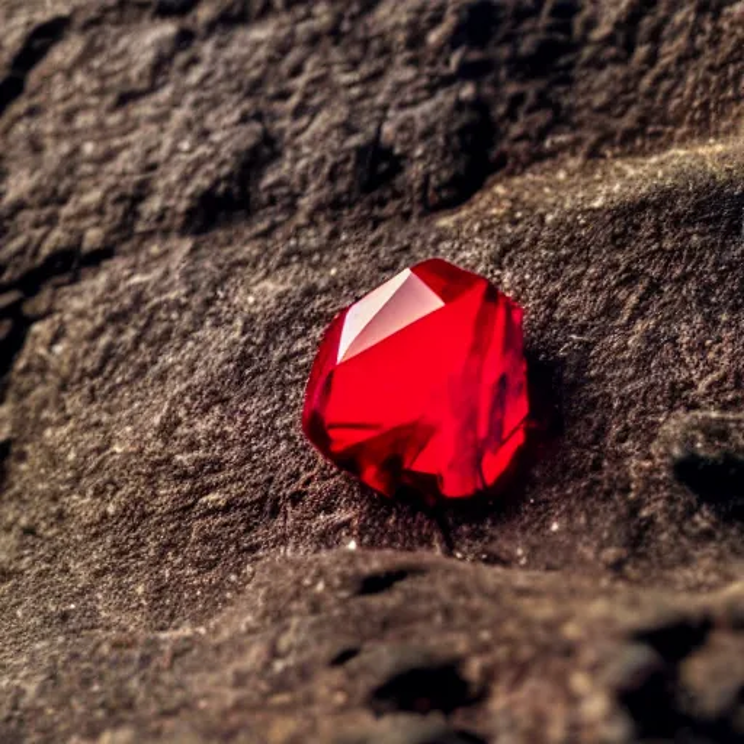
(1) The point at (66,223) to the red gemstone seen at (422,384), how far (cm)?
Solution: Roughly 4.1 cm.
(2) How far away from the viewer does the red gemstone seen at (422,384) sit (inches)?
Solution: Depth: 3.7 in.
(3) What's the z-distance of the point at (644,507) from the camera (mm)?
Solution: It's roughly 91 mm from the lens.
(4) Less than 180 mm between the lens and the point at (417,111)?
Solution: Yes.
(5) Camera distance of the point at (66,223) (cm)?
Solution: I'd estimate 12.2 cm.
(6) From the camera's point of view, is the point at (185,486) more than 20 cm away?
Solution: No.
